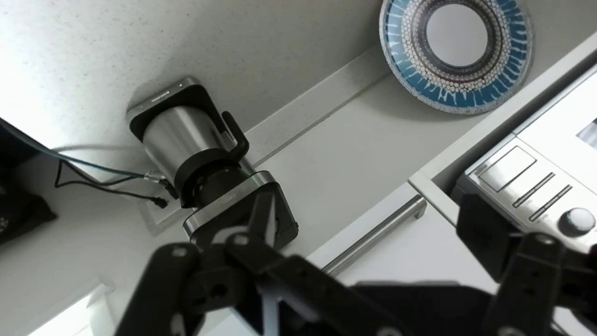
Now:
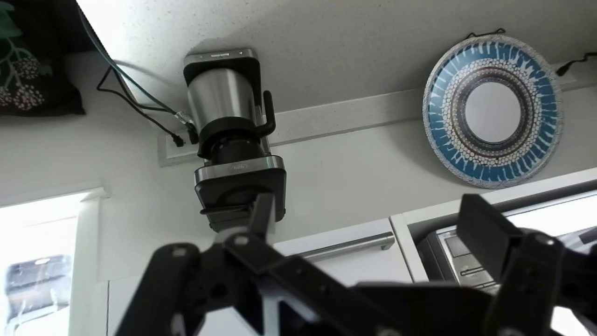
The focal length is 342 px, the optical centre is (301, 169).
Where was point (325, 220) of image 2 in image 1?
[341, 215]
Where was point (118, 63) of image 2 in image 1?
[60, 150]
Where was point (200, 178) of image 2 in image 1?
[191, 229]
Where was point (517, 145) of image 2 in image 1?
[496, 57]
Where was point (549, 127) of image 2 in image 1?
[518, 25]
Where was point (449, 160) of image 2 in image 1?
[437, 101]
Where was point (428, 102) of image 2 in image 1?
[390, 53]
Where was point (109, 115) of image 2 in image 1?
[82, 208]
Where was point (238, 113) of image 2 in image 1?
[204, 146]
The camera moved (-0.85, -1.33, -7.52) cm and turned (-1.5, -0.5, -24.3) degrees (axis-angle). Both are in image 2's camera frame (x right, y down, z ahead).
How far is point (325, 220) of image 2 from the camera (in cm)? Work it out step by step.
In image 1: (341, 215)
Lens distortion: small
Without the rotation = (341, 215) rotated by (1.5, 0.5, 24.3) degrees = (323, 219)
Disparity in x = 323 - 325 = -2 px, too small to triangulate
Depth by eye ≈ 94.7 cm
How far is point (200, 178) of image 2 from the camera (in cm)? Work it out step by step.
In image 1: (191, 229)
Lens distortion: small
Without the rotation = (191, 229) rotated by (1.5, 0.5, 24.3) degrees = (181, 170)
Disparity in x = 181 - 200 = -19 px
Pixels from centre = 181 - 301 = -120 px
Depth = (focal length · move right - pixels from centre · move ahead) / disparity = (342 · (-0.85) - (-120) · (-7.52)) / (-19) = (-290.7 - 902.4) / (-19) = -1193.1 / (-19) = 62.8 cm
